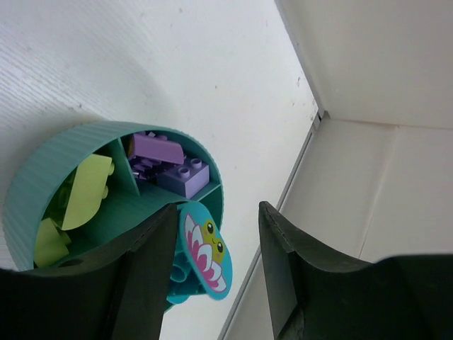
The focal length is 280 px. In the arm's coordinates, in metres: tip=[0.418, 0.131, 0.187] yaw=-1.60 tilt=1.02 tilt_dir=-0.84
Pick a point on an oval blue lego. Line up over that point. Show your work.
Oval blue lego: at (204, 251)
Going straight down, the gripper lands at: (193, 200)
Gap right in the picture ≈ -0.004 m
Gap up in the picture ≈ -0.026 m
Picture right, in the arm's axes = (cos(yaw), sin(yaw)) = (cos(-1.60), sin(-1.60)) = (-0.029, -1.000)
Picture up, in the arm's axes = (-sin(yaw), cos(yaw)) = (1.000, -0.029)
Move = gap right × picture right + gap up × picture up = -0.004 × (-0.029, -1.000) + (-0.026) × (1.000, -0.029) = (-0.026, 0.005) m
Goal = tip + move = (0.418, 0.131) + (-0.026, 0.005) = (0.392, 0.136) m
Length of the move = √((-0.026)² + 0.005²) = 0.026 m
Already lined up (within 0.02 m)? 0.026 ≥ 0.02, so no
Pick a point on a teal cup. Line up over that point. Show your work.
Teal cup: at (42, 170)
Going straight down, the gripper lands at: (193, 200)
Gap right in the picture ≈ -0.051 m
Gap up in the picture ≈ 0.017 m
Picture right, in the arm's axes = (cos(yaw), sin(yaw)) = (cos(-1.60), sin(-1.60)) = (-0.029, -1.000)
Picture up, in the arm's axes = (-sin(yaw), cos(yaw)) = (1.000, -0.029)
Move = gap right × picture right + gap up × picture up = -0.051 × (-0.029, -1.000) + 0.017 × (1.000, -0.029) = (0.018, 0.051) m
Goal = tip + move = (0.418, 0.131) + (0.018, 0.051) = (0.436, 0.182) m
Length of the move = √(0.018² + 0.051²) = 0.054 m
Already lined up (within 0.02 m)? 0.054 ≥ 0.02, so no
